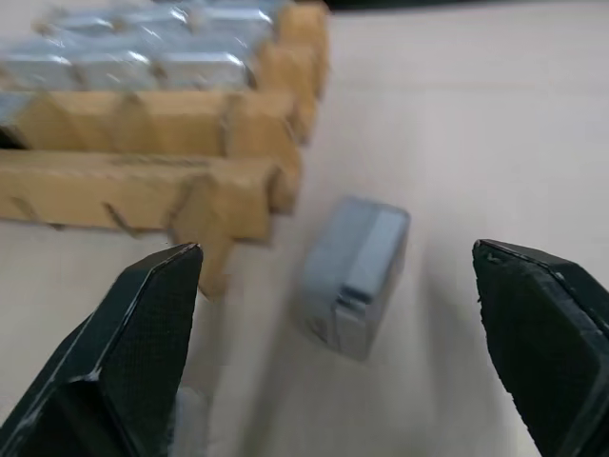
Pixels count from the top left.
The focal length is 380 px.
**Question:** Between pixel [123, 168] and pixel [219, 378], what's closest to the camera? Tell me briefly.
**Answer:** Closer: pixel [219, 378]

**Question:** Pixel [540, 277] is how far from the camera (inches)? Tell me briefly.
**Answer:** I'd estimate 2.8 inches.

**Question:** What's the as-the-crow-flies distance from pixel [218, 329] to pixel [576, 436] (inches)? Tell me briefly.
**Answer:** About 4.1 inches apart.

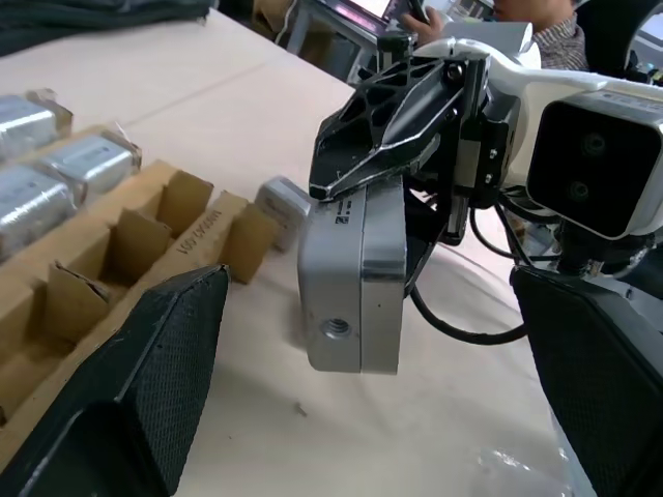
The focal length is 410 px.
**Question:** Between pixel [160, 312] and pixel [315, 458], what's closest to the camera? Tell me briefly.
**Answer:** Closer: pixel [160, 312]

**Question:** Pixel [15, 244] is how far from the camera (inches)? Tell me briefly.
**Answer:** I'd estimate 6.2 inches.

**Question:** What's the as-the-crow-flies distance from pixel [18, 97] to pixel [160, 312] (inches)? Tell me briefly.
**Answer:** About 8.7 inches apart.

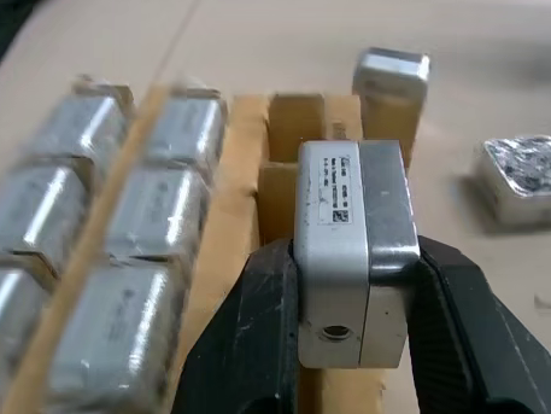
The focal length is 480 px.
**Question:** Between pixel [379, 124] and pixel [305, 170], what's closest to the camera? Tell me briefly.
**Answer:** Closer: pixel [305, 170]

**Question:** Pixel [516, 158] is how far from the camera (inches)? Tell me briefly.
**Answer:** I'd estimate 8.6 inches.

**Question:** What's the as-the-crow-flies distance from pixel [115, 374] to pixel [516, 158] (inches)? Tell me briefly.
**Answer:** About 7.7 inches apart.

